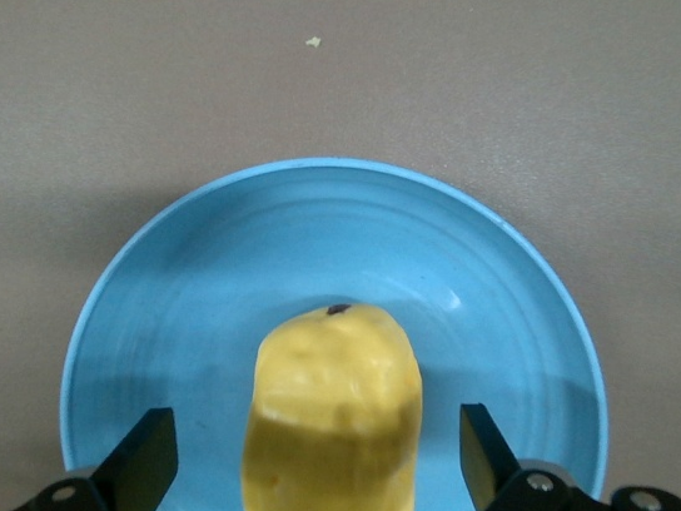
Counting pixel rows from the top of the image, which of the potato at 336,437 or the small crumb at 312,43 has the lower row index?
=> the small crumb
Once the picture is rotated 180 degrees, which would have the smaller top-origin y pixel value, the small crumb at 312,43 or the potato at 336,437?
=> the potato
